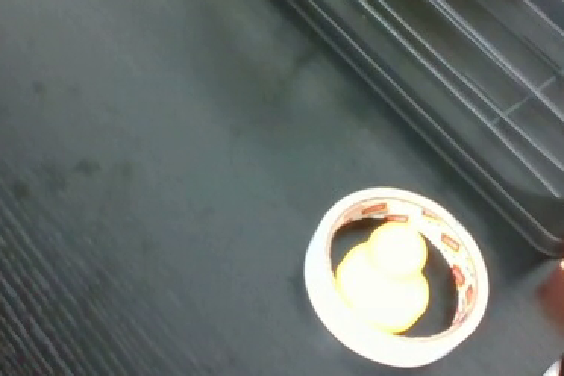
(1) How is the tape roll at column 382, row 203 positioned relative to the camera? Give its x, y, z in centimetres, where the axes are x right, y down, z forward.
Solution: (6.7, 1.8, 48.6)
